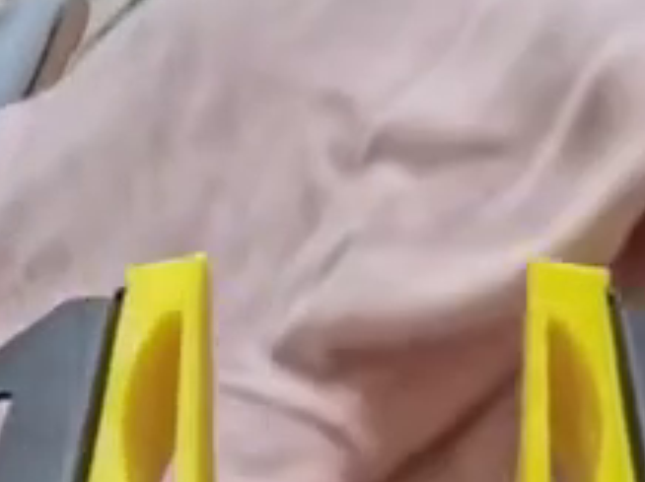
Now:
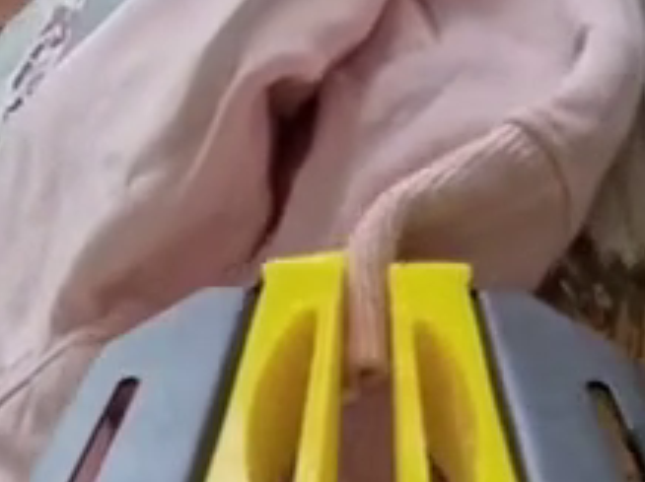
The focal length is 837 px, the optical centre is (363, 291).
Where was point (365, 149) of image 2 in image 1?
out of view
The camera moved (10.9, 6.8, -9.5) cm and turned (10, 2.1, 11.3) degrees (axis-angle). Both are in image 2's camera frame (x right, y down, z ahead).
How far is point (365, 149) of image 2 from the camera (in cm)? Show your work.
Same point in image 1: out of view, so can't triangulate
Estimated depth ≈ 31.4 cm
